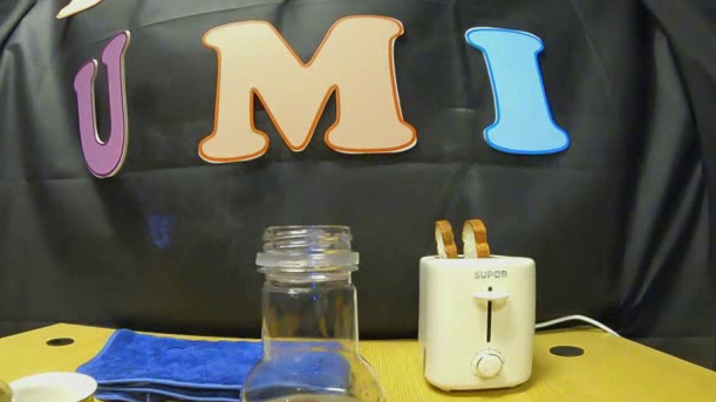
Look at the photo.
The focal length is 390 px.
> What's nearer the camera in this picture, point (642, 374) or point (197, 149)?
Point (642, 374)
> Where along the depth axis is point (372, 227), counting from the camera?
610 millimeters
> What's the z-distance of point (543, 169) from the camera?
600 millimeters
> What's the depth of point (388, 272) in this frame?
604 millimeters
